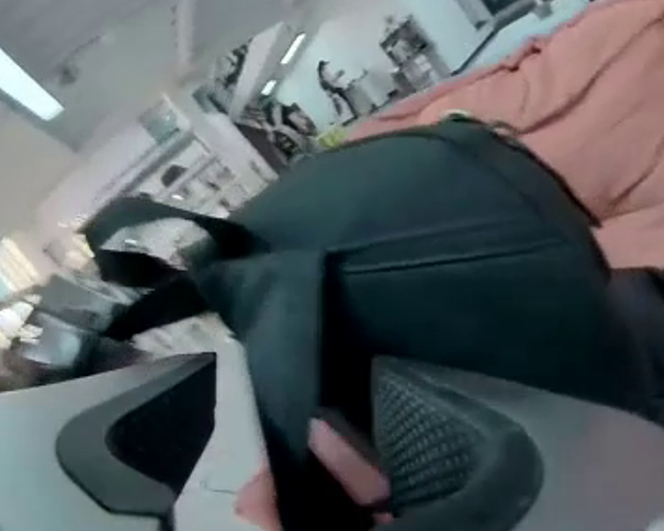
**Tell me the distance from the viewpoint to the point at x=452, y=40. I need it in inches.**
approx. 155.8 inches

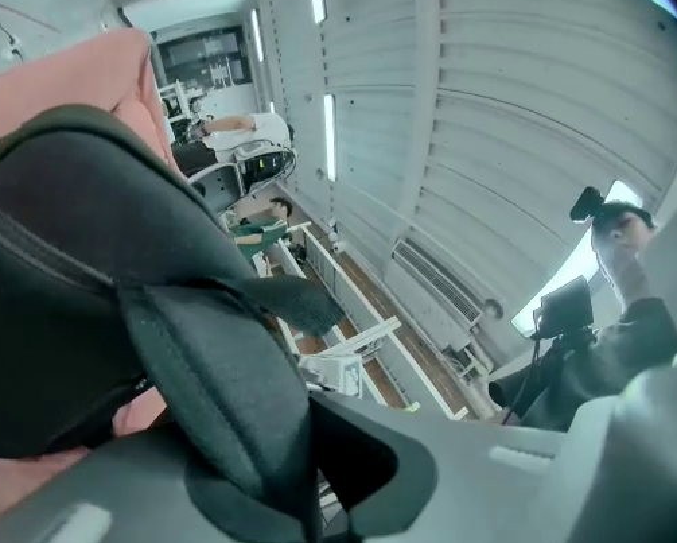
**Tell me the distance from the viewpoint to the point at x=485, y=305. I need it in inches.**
approx. 64.2 inches

